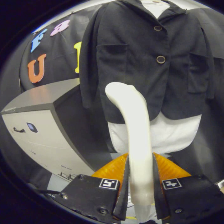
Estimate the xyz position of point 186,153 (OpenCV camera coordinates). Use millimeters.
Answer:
(664, 461, 669)

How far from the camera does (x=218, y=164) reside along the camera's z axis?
11.10 inches

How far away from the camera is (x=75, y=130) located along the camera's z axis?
27.1 cm

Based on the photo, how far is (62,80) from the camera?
0.736m

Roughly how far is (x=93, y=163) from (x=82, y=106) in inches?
10.86

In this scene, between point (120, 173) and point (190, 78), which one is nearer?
point (120, 173)

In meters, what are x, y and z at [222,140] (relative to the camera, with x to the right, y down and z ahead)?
(0.652, 0.210, 0.299)

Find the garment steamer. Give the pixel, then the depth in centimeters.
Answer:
(135,124), 12.5 centimeters

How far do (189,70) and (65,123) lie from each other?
35.2cm

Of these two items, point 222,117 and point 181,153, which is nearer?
point 222,117

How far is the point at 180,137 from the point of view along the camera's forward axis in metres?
0.261

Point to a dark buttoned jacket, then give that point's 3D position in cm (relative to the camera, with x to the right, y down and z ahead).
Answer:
(140, 56), at (5.4, -14.9, 19.1)

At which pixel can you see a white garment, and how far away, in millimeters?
[171,134], 263 millimeters

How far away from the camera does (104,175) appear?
0.271 feet

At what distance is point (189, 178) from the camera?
45mm

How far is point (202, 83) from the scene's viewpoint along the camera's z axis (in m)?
0.188

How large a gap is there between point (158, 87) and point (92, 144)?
1.146ft

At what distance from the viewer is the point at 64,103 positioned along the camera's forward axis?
21.9 cm

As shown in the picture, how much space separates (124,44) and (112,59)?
0.179 ft

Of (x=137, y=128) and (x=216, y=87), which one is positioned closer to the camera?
(x=137, y=128)
